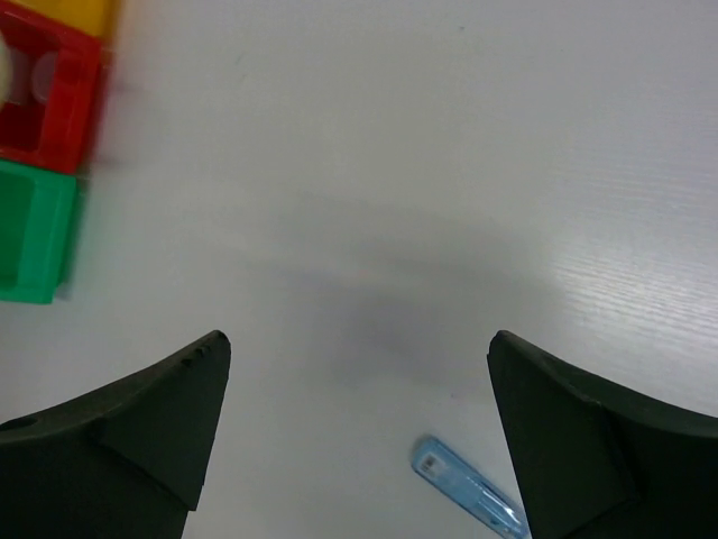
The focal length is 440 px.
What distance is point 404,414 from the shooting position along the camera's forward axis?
312 mm

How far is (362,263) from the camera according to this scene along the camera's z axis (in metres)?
0.323

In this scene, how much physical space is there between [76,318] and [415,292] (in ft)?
1.089

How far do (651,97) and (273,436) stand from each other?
1.144 feet

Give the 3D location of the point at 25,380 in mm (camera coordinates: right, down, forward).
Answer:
(-344, 109, 443)

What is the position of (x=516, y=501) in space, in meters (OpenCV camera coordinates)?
(0.100, 0.150, 0.286)

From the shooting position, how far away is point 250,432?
0.354 m

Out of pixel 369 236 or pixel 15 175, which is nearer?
pixel 369 236

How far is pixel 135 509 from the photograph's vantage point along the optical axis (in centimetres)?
8.7

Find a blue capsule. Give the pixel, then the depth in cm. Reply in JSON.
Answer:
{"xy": [466, 489], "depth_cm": 28.5}

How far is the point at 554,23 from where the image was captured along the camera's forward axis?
0.279 metres

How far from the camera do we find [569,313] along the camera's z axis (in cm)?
27.6

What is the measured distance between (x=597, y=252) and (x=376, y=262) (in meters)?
0.144

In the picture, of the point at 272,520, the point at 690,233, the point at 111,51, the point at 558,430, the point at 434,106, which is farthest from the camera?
the point at 111,51

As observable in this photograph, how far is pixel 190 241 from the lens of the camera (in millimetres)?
375

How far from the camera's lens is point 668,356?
257mm

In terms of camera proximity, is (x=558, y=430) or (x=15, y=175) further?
(x=15, y=175)

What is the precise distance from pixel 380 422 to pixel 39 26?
1.357 feet
